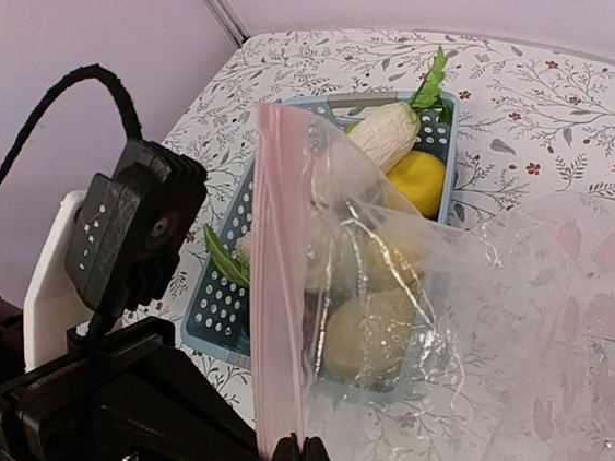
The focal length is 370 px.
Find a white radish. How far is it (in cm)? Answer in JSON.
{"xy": [387, 131], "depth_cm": 30.3}
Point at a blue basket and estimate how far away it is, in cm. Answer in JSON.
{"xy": [223, 295], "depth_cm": 37.1}
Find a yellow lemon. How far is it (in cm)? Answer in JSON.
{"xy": [422, 180], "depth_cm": 32.2}
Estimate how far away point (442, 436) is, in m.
0.276
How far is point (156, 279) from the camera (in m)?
0.118
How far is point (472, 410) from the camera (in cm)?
27.6
